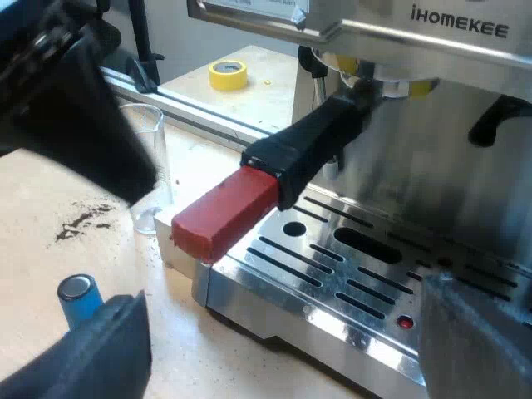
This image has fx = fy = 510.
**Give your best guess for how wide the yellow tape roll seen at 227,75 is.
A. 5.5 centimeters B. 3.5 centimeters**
A. 5.5 centimeters

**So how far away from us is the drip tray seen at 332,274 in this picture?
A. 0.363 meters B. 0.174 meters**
A. 0.363 meters

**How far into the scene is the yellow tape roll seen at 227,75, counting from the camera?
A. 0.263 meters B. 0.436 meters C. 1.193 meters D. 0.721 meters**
D. 0.721 meters

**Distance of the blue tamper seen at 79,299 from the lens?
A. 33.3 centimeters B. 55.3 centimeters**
A. 33.3 centimeters

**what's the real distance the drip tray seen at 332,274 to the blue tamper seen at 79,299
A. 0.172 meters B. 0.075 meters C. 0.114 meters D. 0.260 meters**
A. 0.172 meters

